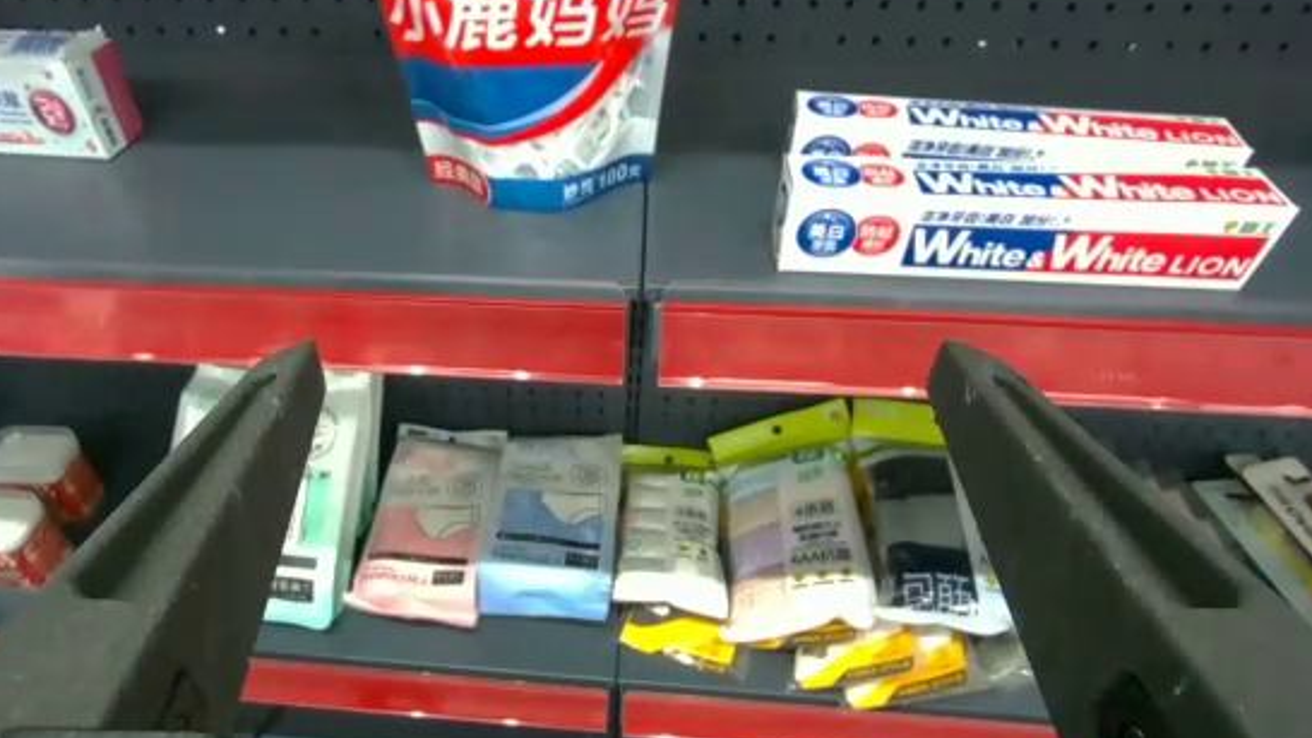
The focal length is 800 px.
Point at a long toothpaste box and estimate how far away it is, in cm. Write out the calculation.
Location: (849, 123)
Edge pixels: (793, 122), (1251, 149)
Size in pixels = √((1251 − 793)² + (149 − 122)²) = 459 px
Actual size ≈ 21.0 cm
Depth = focal length × actual size ÷ size in pixels = 800 × 21.0 ÷ 459 = 36.6 cm
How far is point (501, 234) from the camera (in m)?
0.403
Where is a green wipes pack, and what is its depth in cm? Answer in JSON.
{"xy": [332, 508], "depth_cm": 72.2}
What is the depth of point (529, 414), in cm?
83.2
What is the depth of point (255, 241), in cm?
40.3
